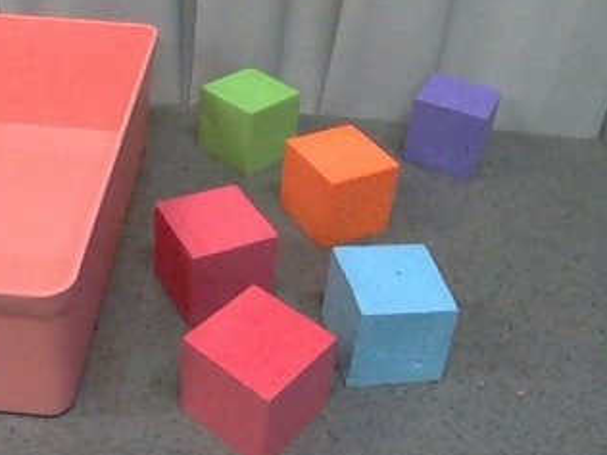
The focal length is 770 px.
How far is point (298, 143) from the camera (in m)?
0.572
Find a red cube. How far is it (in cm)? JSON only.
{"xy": [258, 359], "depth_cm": 39.5}
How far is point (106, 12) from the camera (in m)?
0.701
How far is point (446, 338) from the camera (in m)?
0.447
